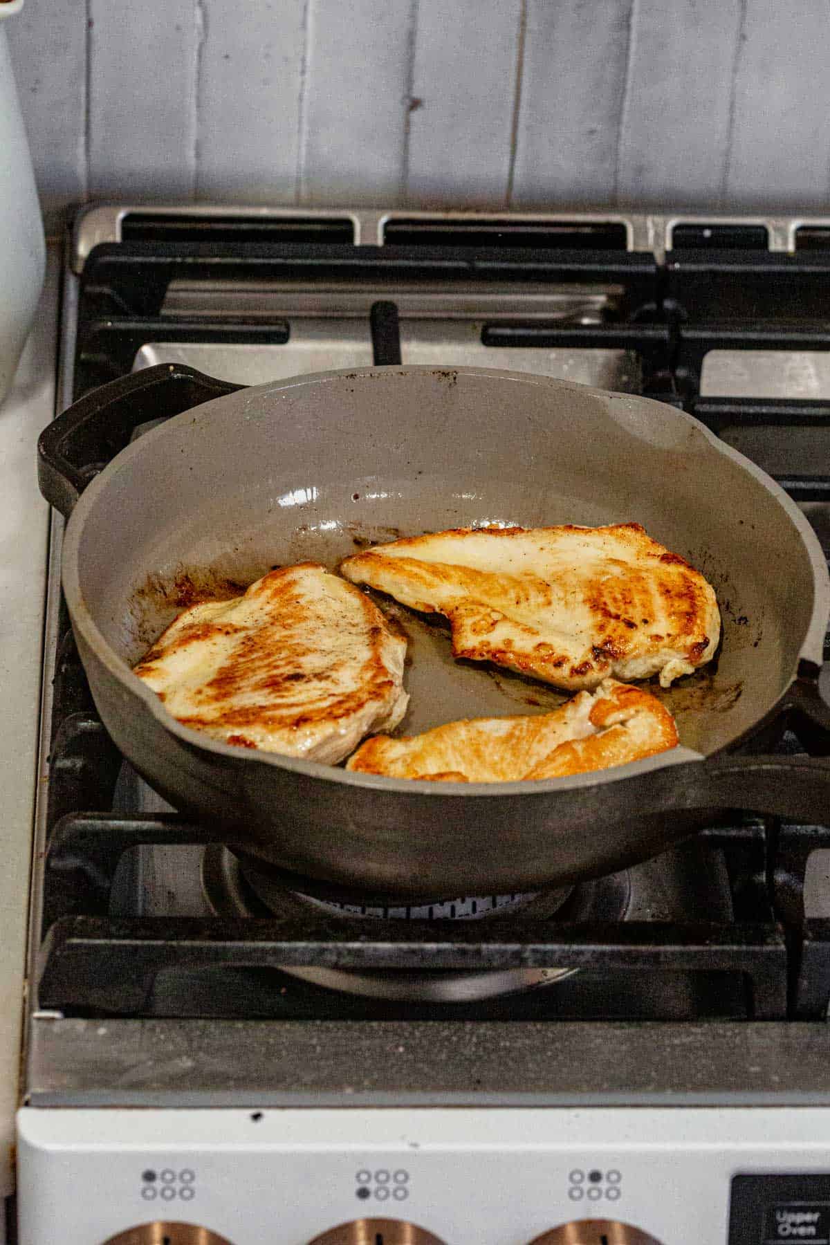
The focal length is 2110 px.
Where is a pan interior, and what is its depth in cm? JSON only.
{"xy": [436, 483], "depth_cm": 82.6}
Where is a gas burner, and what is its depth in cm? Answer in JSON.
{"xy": [411, 983], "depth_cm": 67.2}
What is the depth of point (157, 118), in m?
0.967
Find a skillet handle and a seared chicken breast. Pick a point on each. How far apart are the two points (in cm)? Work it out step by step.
Skillet handle: at (112, 426), depth ≈ 79.2 cm
Seared chicken breast: at (557, 597), depth ≈ 76.3 cm
Difference across the image ≈ 17.7 cm
Depth difference = 79.2 − 76.3 = 2.9 cm
Distance = √(difference across the image² + depth difference²) = √(17.7² + 2.9²) = 17.9 cm
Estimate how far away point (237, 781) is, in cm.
62.1
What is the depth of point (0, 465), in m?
0.874
